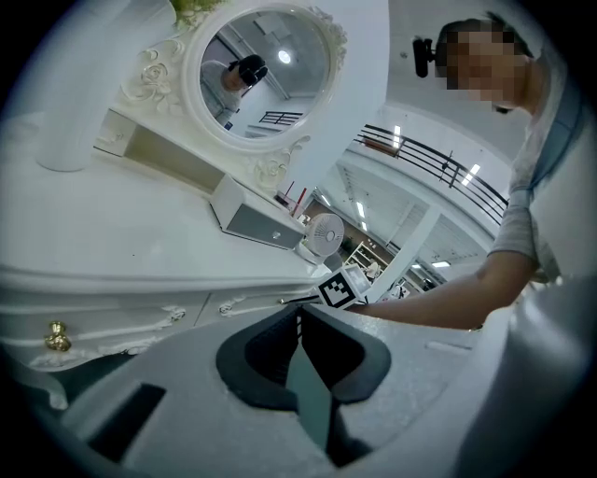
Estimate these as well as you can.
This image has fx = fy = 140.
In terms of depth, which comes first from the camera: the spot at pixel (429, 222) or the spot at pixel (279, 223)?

spot at pixel (279, 223)

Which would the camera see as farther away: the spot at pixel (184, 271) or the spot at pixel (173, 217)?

spot at pixel (173, 217)

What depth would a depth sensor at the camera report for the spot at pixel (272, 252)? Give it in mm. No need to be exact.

337

